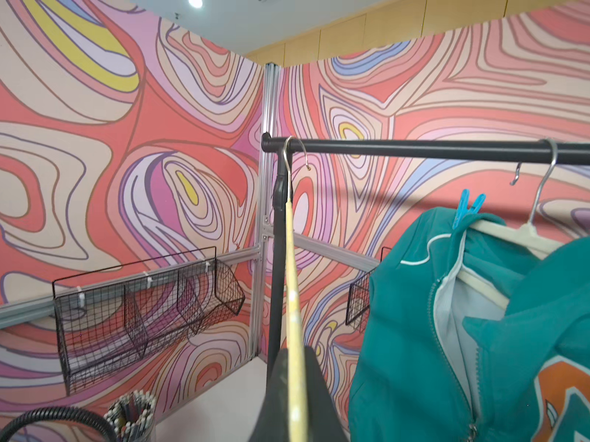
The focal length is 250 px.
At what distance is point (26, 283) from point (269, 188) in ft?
1.982

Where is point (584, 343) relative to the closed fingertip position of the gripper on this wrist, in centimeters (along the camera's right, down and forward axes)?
(18.6, 2.3, 6.4)

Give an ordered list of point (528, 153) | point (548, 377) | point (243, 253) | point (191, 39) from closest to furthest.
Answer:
1. point (548, 377)
2. point (528, 153)
3. point (191, 39)
4. point (243, 253)

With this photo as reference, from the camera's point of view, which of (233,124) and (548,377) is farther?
(233,124)

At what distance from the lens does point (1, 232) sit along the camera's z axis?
43.1 centimetres

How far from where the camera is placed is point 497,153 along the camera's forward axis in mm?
233

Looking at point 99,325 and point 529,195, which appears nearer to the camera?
point 529,195

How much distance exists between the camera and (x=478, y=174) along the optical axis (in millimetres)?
495

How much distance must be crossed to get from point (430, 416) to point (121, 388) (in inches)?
27.94

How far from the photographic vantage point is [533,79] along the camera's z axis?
1.412 ft

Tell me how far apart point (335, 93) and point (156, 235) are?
58.7 centimetres

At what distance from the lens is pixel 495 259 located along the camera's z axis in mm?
263

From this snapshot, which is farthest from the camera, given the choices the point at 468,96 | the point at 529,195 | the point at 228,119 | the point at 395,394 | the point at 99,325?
the point at 228,119

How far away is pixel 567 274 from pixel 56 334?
770mm

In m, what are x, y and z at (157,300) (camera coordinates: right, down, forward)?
(-0.359, 0.194, 0.645)

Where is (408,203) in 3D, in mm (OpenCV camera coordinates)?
(267, -40, 585)

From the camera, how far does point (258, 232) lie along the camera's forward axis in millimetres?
876

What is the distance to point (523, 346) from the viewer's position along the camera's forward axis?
7.06 inches

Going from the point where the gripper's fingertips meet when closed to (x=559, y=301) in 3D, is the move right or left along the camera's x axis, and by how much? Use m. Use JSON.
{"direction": "right", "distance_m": 0.181}

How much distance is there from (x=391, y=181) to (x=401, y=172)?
3.0 cm

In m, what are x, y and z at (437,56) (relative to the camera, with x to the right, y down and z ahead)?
(0.301, -0.324, 0.522)

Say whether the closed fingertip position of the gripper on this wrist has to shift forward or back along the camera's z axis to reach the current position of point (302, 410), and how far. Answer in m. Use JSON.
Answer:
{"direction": "back", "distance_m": 0.030}

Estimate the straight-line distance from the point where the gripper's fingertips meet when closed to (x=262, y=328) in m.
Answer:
0.920

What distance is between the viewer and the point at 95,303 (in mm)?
533

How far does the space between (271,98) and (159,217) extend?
1.562 feet

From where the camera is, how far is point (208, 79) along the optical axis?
0.653 m

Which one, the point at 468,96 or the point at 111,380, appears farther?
the point at 111,380
